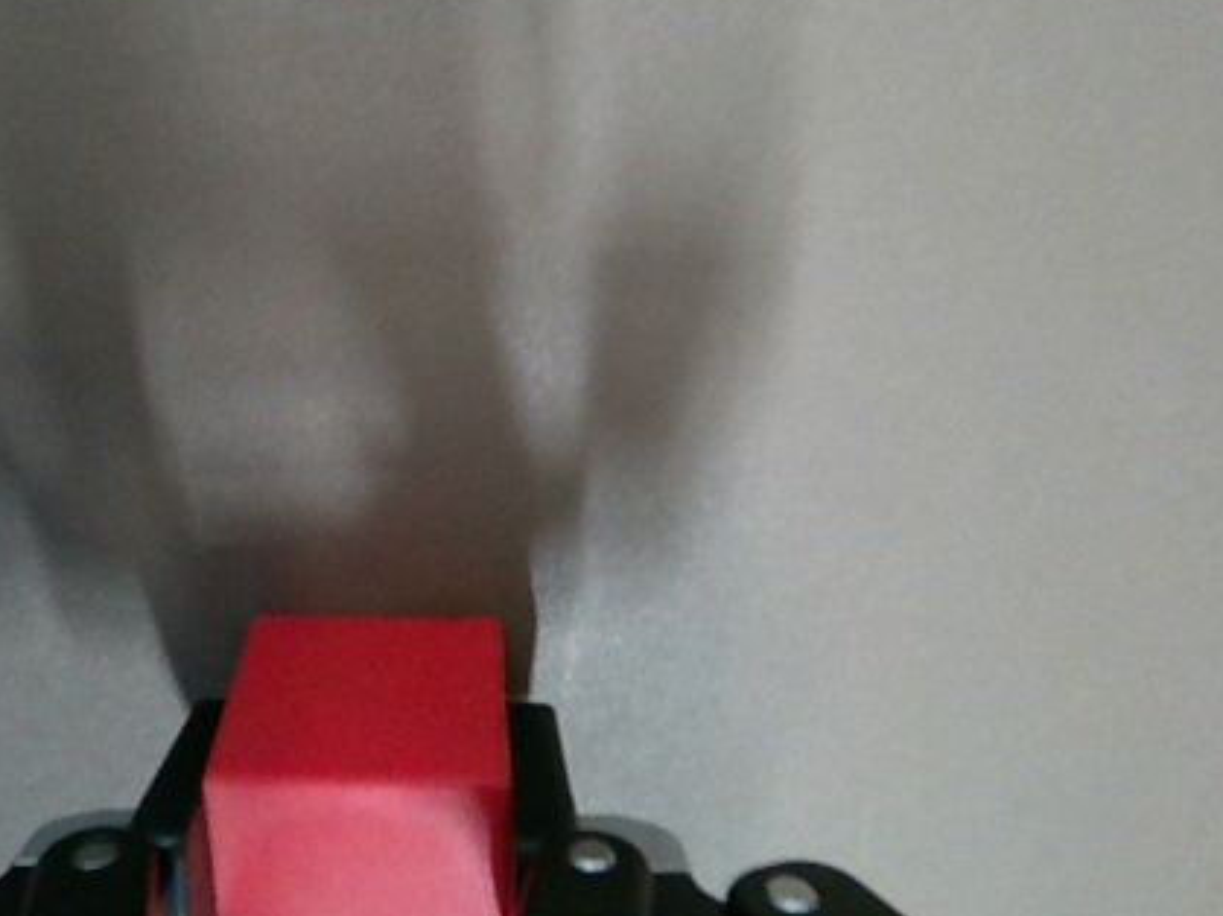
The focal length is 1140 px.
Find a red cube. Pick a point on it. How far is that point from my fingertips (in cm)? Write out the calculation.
Where the fingertips would meet: pixel (372, 816), depth ≈ 16.4 cm
Red cube: pixel (363, 809), depth ≈ 12.5 cm
Ahead = object depth - fingertip depth = 12.5 - 16.4 = -3.9 cm
Right of the fingertips ≈ 0.1 cm
Down from the fingertips ≈ -1.5 cm
Straight-line distance = sqrt(ahead^2 + right^2 + down^2) = sqrt((-3.9)^2 + 0.1^2 + (-1.5)^2) = 4.2 cm
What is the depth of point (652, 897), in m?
0.112
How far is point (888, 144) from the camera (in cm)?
13.8
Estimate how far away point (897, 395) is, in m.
0.151
